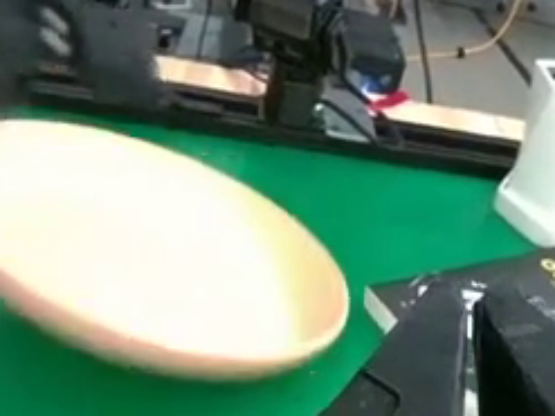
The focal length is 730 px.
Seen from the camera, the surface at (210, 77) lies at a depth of 0.771 metres.
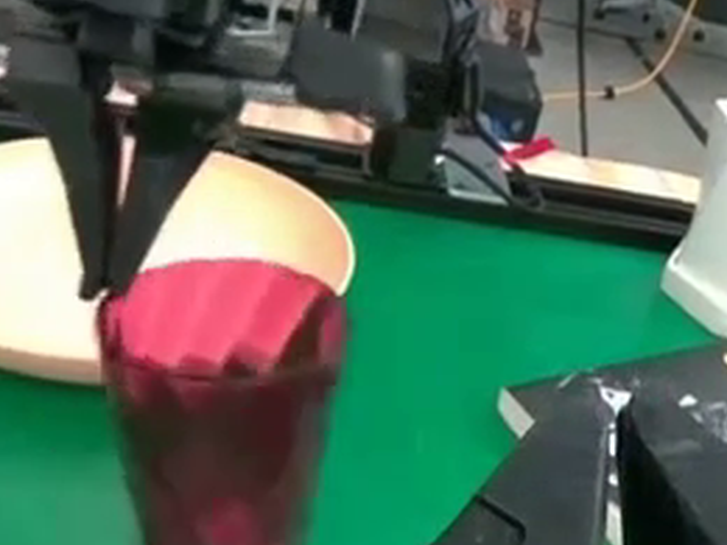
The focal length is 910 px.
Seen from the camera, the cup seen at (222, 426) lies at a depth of 0.314 metres.
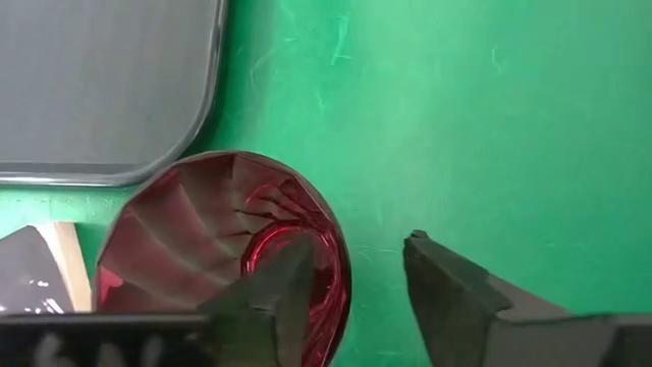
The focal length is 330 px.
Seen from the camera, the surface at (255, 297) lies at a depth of 0.061 metres.
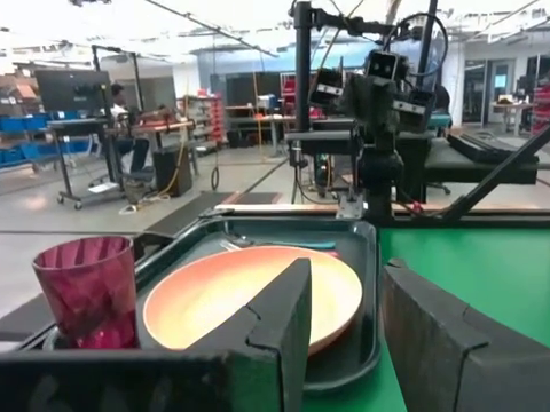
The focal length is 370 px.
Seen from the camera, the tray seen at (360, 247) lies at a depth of 0.668 metres.
